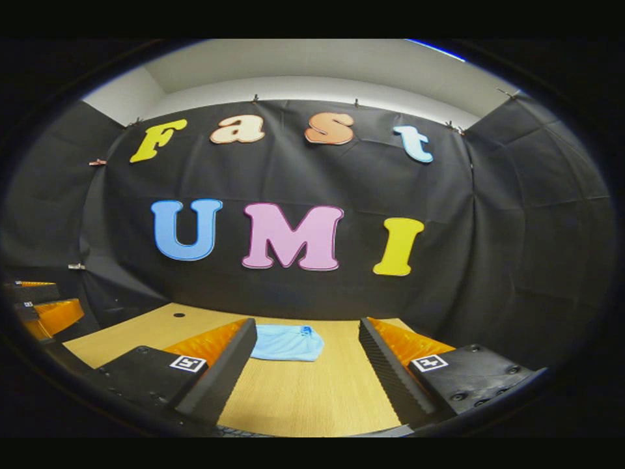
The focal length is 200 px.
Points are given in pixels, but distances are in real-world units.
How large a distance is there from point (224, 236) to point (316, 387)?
66.5 cm

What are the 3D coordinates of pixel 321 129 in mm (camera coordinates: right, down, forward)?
(41, -482, 676)

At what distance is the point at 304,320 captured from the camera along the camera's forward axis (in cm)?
77.8

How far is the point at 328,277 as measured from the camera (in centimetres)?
74.9

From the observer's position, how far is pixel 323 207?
2.319ft

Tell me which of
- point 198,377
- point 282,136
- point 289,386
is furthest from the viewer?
point 282,136

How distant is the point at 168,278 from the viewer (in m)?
0.691

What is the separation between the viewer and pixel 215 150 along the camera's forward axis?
65.0 centimetres

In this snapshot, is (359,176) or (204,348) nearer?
(204,348)

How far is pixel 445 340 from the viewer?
0.678 meters

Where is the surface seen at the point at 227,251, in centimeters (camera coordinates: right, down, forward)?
(-32.9, 7.1, 71.3)

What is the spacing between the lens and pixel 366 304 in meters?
0.781

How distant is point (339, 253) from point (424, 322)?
25.04 inches

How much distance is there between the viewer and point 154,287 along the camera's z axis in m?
0.673

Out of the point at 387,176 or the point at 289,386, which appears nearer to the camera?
the point at 289,386

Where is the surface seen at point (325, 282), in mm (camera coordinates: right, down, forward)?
(50, 211, 751)

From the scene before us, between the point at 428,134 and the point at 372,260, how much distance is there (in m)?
0.770

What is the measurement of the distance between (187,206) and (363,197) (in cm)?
69.2

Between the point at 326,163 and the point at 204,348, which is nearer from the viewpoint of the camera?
the point at 204,348

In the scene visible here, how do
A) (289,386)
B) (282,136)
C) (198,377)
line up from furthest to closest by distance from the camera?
(282,136) > (289,386) > (198,377)

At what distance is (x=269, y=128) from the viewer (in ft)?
2.187

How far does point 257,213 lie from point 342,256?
0.364 meters

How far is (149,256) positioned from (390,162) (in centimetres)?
113.8
